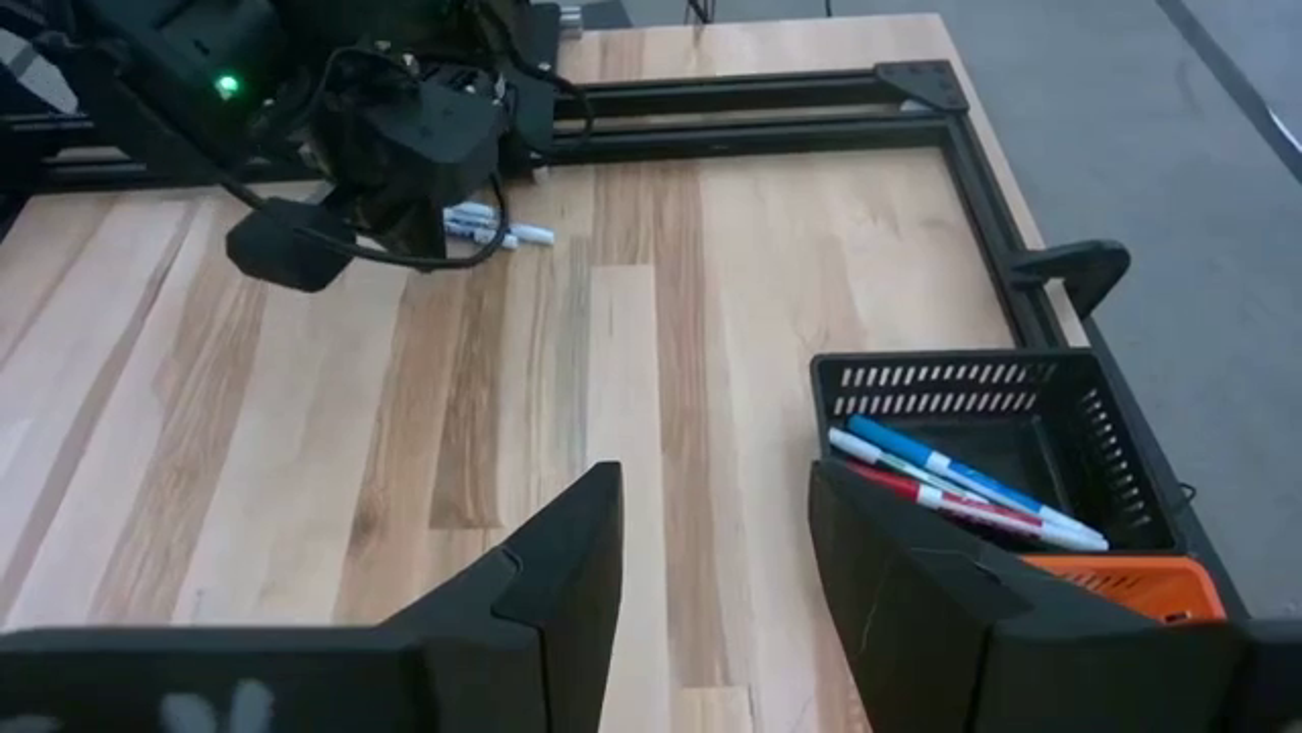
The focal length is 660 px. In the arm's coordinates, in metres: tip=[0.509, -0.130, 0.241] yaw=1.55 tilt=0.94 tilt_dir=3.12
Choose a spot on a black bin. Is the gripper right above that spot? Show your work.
Black bin: at (1077, 416)
Going straight down, the gripper lands at: (674, 695)
Offset right in the picture: about 0.220 m
Offset up in the picture: about 0.131 m
Picture right, in the arm's axes = (cos(yaw), sin(yaw)) = (cos(1.55), sin(1.55)) = (0.021, 1.000)
Picture up, in the arm's axes = (-sin(yaw), cos(yaw)) = (-1.000, 0.021)
Move = offset right * picture right + offset up * picture up = 0.220 * (0.021, 1.000) + 0.131 * (-1.000, 0.021) = (-0.126, 0.223) m
Target = tip + move = (0.509, -0.130) + (-0.126, 0.223) = (0.383, 0.093) m
Distance to move = sqrt((-0.126)^2 + 0.223^2) = 0.256 m
Lined up (within 0.02 m)? 0.256 >= 0.02, so no
